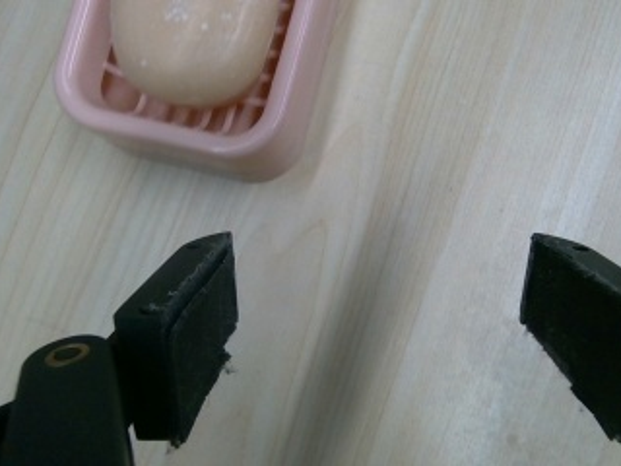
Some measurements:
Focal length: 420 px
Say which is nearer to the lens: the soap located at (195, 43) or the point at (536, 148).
The nearer one is the soap located at (195, 43).
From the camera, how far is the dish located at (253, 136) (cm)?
Estimated at 14.1cm.
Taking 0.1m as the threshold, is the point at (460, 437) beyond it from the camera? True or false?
true
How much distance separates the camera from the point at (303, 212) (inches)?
Roughly 6.7in.
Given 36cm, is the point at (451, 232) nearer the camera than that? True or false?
true
